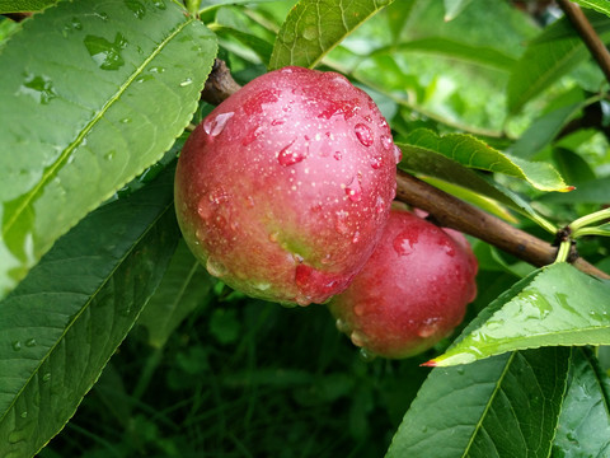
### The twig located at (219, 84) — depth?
29.6cm.

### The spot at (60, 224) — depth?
21.4cm.

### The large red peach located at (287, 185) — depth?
25.2cm.

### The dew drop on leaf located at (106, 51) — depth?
24.8cm.

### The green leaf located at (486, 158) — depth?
28.7cm.

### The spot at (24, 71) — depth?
23.2cm.

